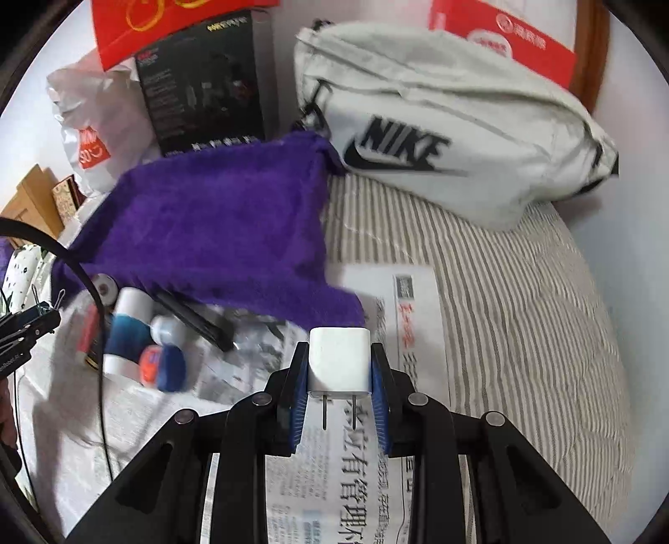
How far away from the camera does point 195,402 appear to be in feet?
0.487

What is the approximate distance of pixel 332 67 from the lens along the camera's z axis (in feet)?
0.681

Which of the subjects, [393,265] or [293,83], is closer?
[393,265]

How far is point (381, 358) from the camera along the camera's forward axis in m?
0.104

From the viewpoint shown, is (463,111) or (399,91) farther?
(399,91)

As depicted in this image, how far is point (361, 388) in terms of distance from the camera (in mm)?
98

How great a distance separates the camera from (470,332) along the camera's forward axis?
0.183m

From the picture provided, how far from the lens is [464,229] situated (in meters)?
0.252

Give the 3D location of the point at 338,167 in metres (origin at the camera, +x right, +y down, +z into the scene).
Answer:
(-0.002, -0.142, 0.287)

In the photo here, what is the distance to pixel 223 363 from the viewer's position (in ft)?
0.550

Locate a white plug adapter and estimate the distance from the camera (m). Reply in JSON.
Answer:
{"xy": [340, 362], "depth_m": 0.103}

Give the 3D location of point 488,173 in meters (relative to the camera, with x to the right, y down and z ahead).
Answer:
(0.141, -0.106, 0.198)

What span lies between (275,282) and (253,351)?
0.055m

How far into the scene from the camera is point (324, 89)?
221 mm

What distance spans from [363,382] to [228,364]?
4.53 inches

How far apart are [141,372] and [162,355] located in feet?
0.081

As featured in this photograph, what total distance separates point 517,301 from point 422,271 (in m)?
0.102

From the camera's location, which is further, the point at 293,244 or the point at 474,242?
the point at 474,242
